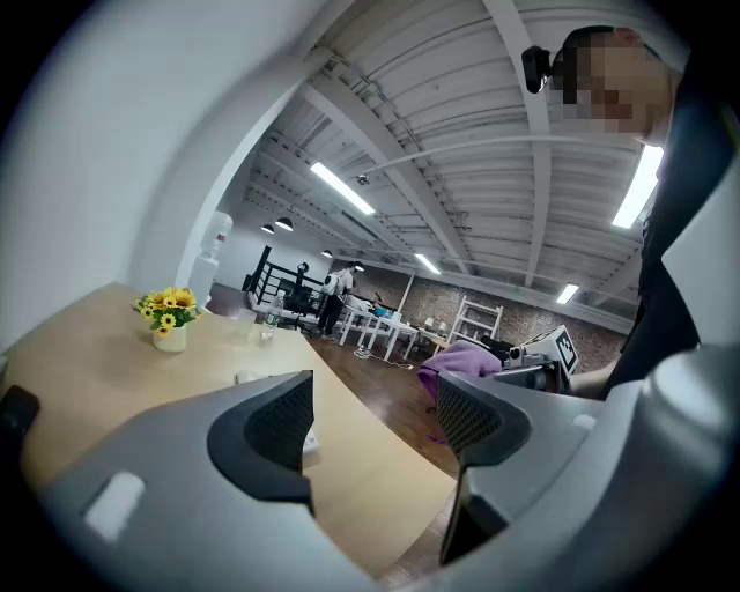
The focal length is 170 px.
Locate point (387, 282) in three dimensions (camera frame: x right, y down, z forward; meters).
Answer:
(0.513, -0.286, 5.610)

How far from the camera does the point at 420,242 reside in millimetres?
4350

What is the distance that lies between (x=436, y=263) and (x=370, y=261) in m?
2.089

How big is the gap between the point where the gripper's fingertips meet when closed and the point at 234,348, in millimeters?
681

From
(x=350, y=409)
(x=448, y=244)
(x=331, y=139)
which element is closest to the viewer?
(x=350, y=409)

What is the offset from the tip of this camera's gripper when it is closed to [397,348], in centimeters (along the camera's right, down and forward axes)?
(67.6, 150.6, 449.0)

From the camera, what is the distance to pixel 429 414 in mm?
1934

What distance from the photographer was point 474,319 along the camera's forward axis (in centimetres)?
426.0

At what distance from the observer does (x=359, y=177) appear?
200.6cm

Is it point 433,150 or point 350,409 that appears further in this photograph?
point 433,150

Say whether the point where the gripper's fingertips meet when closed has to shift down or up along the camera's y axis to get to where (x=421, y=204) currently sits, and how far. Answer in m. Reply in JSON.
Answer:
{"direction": "up", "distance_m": 1.353}

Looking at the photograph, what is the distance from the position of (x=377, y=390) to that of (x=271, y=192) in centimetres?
508.1

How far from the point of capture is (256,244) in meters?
4.722

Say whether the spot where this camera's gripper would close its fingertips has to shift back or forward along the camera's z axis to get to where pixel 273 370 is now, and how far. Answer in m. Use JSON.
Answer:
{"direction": "forward", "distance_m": 0.422}

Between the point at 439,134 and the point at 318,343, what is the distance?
349.0cm

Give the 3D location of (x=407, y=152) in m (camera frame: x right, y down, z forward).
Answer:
(0.463, -1.823, 1.902)

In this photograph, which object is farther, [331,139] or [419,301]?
[419,301]

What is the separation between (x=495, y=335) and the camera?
3840mm

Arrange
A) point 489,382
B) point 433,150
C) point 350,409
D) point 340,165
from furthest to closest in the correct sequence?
point 340,165 → point 433,150 → point 350,409 → point 489,382

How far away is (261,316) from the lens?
3003mm

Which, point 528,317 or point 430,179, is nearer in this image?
point 430,179

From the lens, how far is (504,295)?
12.571 ft

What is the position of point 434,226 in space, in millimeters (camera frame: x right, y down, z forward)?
(1079, -1140, 2840)

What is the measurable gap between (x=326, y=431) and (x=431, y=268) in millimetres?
4718

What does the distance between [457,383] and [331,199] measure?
4.269 meters

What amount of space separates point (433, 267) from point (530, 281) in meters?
2.411

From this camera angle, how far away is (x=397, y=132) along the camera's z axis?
5.418 feet
